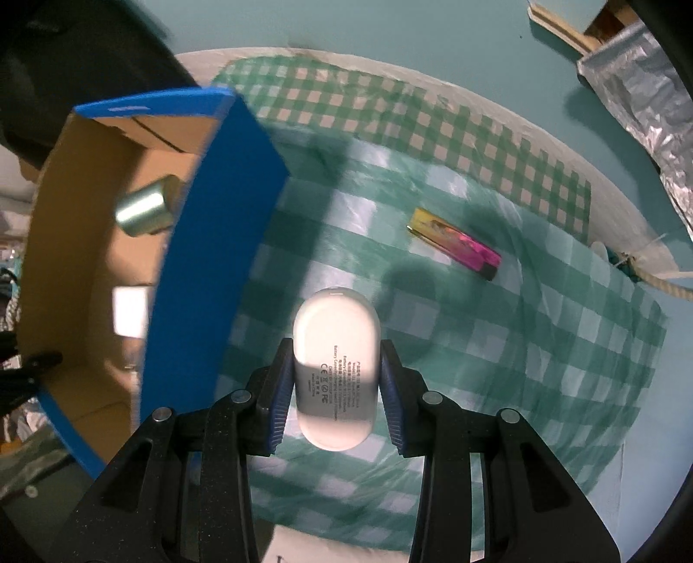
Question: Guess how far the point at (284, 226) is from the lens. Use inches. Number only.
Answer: 8.1

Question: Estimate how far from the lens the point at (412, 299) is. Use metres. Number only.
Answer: 0.195

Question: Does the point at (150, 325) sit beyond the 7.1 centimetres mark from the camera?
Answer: Yes

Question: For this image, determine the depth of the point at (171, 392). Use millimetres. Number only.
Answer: 133

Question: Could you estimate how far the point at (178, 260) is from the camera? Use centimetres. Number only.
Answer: 11.2

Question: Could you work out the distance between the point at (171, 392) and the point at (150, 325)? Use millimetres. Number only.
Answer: 60

